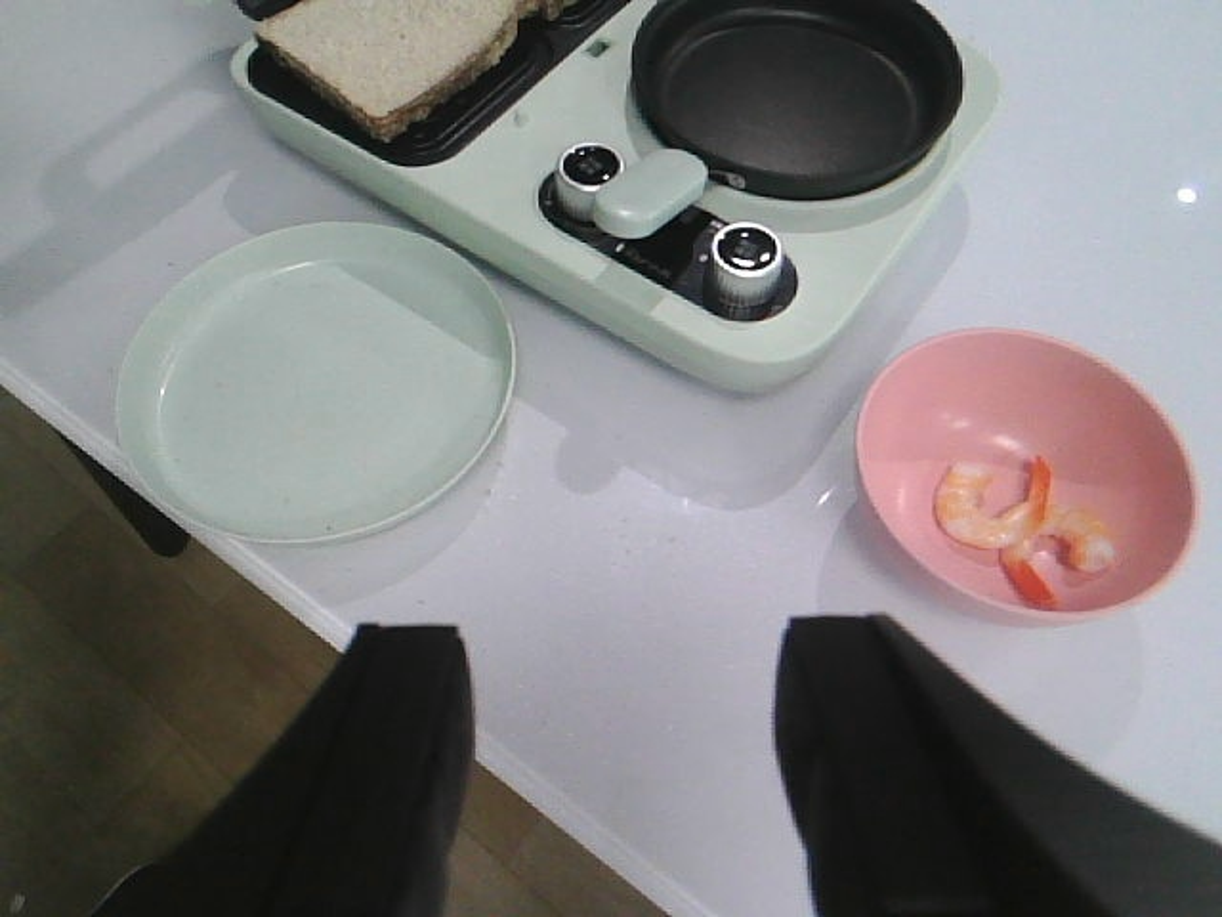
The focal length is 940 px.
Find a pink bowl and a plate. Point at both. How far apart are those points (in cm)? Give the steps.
Pink bowl: pixel (990, 396), depth ≈ 42.6 cm
Plate: pixel (319, 381), depth ≈ 46.1 cm
Offset in the image plane ≈ 31.3 cm
Depth offset = 46.1 - 42.6 = 3.5 cm
Straight-line distance = √(offset in the image plane² + depth offset²) = √(31.3² + 3.5²) = 31.5 cm
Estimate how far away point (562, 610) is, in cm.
40.8
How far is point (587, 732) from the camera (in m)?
0.38
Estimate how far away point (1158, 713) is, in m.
0.39
